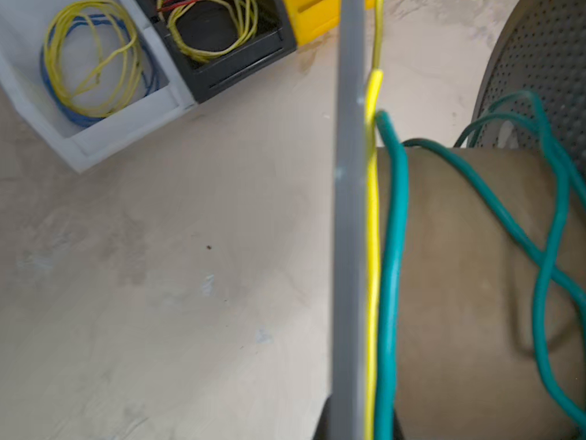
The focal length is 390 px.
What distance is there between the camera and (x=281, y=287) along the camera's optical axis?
398 mm

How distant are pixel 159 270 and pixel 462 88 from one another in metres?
0.385

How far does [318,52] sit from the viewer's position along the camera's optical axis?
1.466ft

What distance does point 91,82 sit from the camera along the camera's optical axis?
17.13 inches

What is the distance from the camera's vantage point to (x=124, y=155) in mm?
425

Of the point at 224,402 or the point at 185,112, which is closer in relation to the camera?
the point at 224,402

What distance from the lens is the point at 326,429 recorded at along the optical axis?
0.071 m

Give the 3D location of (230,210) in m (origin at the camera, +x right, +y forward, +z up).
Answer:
(-0.060, 0.413, 0.010)

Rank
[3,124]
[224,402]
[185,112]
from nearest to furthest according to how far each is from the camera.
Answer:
[224,402] → [185,112] → [3,124]

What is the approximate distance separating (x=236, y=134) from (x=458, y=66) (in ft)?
0.917

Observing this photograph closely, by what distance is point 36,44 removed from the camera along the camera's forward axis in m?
0.439

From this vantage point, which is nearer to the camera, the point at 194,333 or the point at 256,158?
the point at 194,333

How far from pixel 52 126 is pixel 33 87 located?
4.9cm

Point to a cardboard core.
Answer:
(466, 283)

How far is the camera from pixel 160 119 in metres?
0.398

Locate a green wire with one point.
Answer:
(391, 253)

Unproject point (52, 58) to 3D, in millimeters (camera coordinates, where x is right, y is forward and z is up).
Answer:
(-233, 429, 152)

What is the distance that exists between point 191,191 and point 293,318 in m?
0.157

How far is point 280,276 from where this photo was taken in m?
0.400
